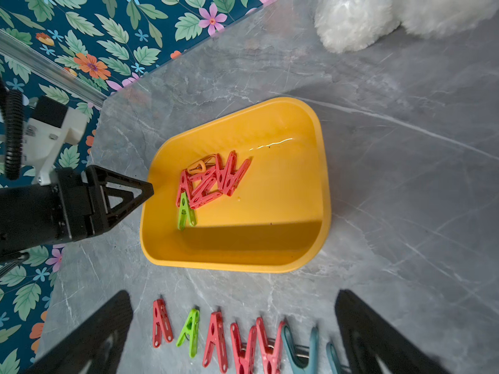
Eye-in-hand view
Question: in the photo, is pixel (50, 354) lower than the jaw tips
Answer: yes

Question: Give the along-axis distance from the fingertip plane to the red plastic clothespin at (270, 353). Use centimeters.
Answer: approximately 5.6 centimeters

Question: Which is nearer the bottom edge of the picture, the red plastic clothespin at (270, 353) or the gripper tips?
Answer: the red plastic clothespin at (270, 353)

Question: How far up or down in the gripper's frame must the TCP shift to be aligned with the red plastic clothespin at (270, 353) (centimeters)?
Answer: down 15.4 centimeters

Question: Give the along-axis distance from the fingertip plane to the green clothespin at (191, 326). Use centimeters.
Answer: approximately 10.8 centimeters

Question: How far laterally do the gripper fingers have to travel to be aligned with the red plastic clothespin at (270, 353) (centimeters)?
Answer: right 4.2 centimeters

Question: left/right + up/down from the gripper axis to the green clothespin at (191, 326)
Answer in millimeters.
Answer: left 50 millimeters; down 199 millimeters

